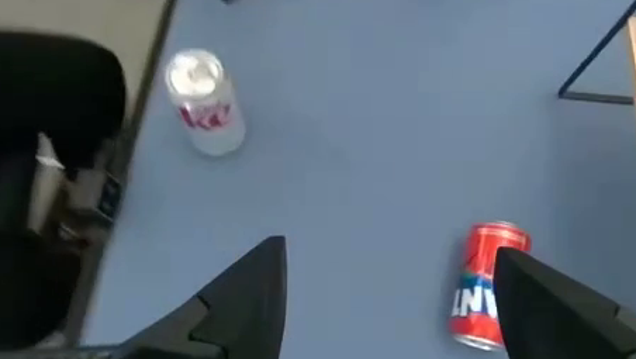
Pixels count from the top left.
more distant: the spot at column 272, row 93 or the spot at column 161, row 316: The spot at column 272, row 93
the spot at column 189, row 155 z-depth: 57.5 centimetres
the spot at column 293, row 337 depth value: 48.5 centimetres
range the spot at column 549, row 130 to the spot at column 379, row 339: 33.8 centimetres
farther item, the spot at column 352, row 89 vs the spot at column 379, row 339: The spot at column 352, row 89
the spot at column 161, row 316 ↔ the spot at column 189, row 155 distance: 19.2 centimetres
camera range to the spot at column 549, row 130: 56.0 centimetres
